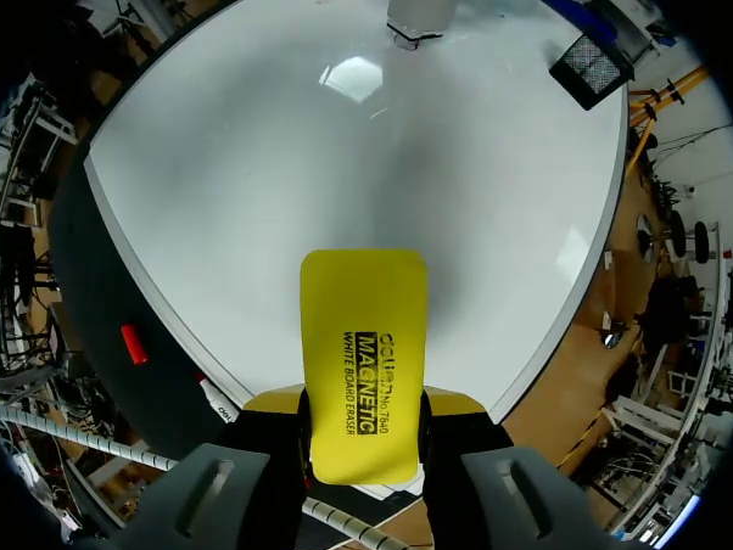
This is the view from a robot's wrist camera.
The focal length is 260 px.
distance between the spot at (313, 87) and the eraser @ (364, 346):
208 mm
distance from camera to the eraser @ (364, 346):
89 mm
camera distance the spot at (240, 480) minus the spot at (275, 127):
-130 mm
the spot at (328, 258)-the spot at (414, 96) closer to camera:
the spot at (328, 258)
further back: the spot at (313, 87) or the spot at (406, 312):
the spot at (313, 87)
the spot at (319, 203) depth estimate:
167 mm
